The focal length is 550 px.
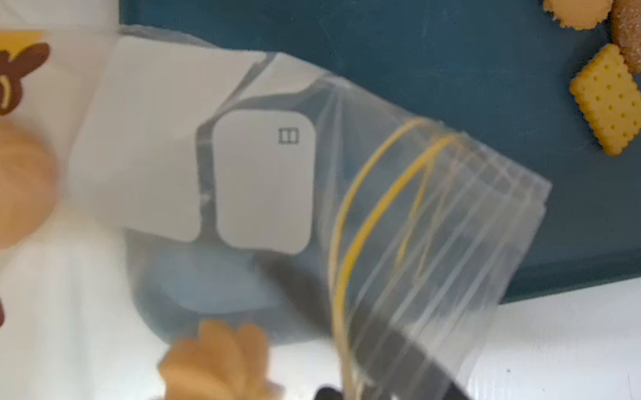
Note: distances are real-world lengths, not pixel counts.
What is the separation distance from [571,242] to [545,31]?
4.04 inches

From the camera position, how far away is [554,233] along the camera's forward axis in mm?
276

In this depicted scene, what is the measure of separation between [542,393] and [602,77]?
156 millimetres

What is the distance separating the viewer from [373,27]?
0.222m

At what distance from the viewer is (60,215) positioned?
19.9 centimetres

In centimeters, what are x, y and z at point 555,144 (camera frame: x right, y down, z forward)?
(11.8, -2.7, 26.6)

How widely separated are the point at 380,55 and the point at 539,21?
0.086 meters

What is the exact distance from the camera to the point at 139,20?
0.635ft

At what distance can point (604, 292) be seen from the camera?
0.986ft

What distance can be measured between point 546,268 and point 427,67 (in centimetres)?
11.8

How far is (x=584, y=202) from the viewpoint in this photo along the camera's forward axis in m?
0.279

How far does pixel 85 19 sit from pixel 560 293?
254 mm

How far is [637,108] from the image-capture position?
0.266m

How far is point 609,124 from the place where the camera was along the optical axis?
0.864 ft

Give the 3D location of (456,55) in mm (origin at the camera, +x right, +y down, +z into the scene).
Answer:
(62, -62, 237)

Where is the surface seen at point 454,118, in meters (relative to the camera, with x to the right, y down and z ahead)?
(0.061, -0.035, 0.243)

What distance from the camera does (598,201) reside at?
28.3 cm
